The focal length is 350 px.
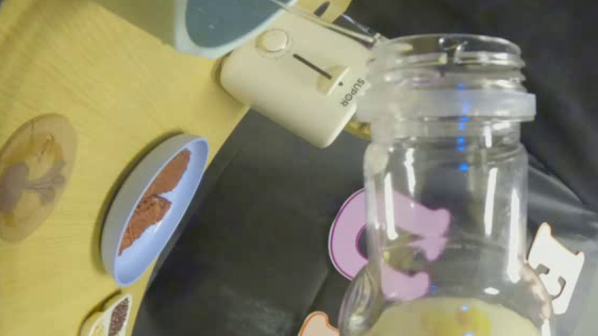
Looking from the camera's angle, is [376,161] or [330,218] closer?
[376,161]

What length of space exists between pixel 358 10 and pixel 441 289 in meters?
0.97

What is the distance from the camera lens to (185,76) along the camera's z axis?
1.023 ft

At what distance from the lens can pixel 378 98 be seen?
0.263ft

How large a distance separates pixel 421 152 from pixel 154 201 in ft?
1.17

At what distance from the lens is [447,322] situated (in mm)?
68

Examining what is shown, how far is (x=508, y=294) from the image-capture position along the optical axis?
68 mm

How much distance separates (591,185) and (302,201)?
95.3 cm

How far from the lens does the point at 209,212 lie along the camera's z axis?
843mm

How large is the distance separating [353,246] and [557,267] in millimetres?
821

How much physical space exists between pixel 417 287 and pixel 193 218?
2.686ft

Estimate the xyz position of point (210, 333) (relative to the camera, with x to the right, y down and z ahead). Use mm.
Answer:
(-252, 417, 737)

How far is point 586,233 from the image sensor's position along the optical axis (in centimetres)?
103.1

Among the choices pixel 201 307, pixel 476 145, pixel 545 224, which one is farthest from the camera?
pixel 545 224

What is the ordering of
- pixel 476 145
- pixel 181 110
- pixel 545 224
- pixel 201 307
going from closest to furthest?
1. pixel 476 145
2. pixel 181 110
3. pixel 201 307
4. pixel 545 224

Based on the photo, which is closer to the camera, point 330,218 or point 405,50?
point 405,50

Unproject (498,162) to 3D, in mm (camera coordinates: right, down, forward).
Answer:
(44, -2, 69)

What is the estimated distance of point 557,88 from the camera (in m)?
0.66

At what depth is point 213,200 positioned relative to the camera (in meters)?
0.85

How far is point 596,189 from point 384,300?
124.2 centimetres

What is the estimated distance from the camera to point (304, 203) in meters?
0.88

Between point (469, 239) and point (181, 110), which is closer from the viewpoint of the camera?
point (469, 239)

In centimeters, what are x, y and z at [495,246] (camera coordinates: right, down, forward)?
(4.5, 2.1, 7.0)
